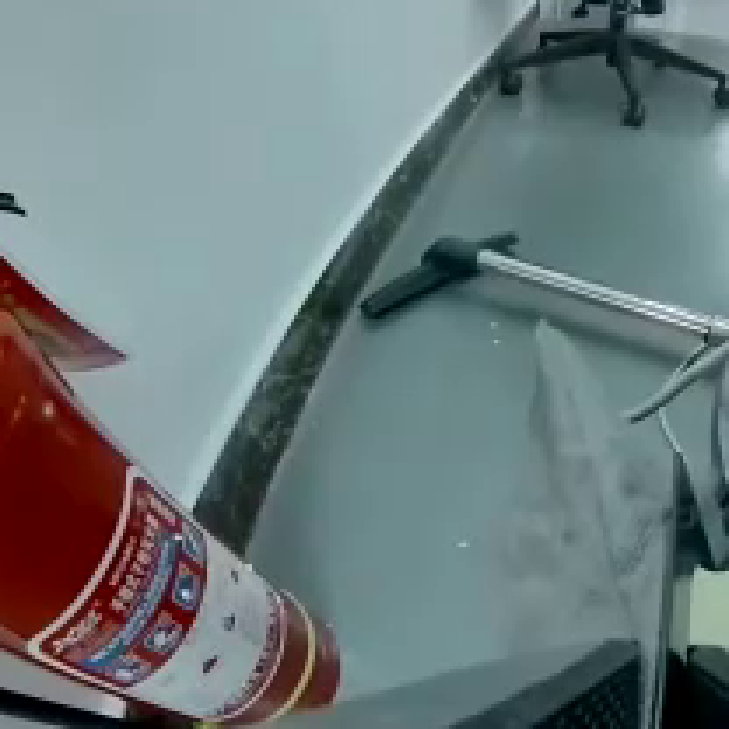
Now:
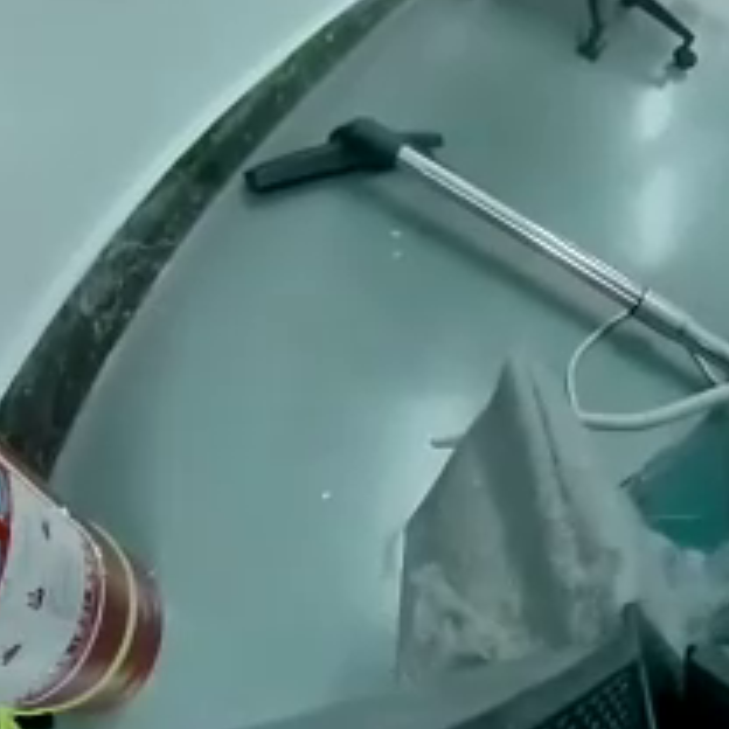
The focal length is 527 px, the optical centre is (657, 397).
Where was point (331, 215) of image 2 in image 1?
[437, 323]
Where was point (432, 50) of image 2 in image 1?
[498, 162]
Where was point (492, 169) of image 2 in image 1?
[567, 251]
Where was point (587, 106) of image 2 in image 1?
[648, 169]
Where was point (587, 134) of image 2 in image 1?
[655, 194]
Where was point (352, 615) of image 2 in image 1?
[493, 638]
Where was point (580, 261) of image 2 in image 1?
[653, 309]
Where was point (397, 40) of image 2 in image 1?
[465, 163]
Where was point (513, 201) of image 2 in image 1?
[590, 272]
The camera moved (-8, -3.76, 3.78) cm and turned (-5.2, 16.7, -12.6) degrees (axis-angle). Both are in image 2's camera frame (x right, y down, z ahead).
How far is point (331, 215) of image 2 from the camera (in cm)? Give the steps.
Match in image 1: (437, 323)
Lens distortion: too large to triangulate
Estimated depth ≈ 52.9 cm
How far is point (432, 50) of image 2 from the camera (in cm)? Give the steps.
Match in image 1: (498, 162)
Lens distortion: too large to triangulate
Estimated depth ≈ 82.5 cm
